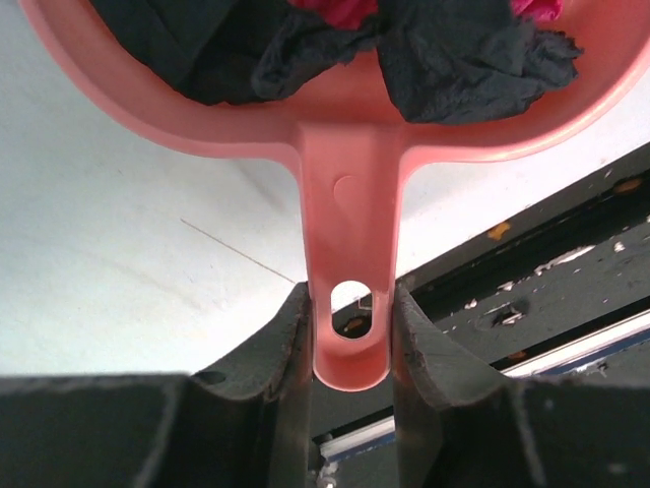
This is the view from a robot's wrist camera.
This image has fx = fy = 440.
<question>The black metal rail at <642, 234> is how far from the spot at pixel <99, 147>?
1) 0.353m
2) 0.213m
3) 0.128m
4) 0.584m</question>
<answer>2</answer>
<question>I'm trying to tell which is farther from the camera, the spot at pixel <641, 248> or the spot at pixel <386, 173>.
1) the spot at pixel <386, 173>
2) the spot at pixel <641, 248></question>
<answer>2</answer>
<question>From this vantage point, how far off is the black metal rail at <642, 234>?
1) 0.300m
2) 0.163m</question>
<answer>2</answer>
